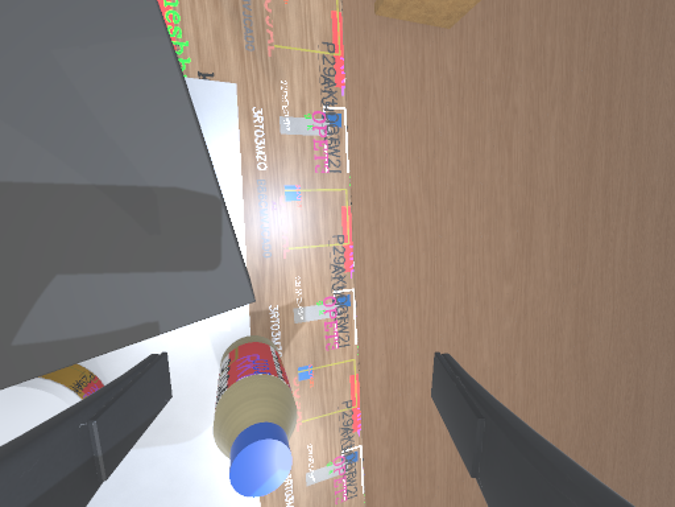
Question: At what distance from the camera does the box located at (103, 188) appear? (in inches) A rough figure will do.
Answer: Approx. 6 in

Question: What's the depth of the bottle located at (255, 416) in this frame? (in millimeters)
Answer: Approx. 157 mm

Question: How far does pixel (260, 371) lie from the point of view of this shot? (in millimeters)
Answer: Approx. 188 mm

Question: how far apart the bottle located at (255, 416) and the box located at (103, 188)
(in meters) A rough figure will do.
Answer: Approx. 0.14 m

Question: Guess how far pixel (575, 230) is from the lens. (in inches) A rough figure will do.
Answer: Approx. 68 in

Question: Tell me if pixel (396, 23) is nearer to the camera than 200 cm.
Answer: Yes

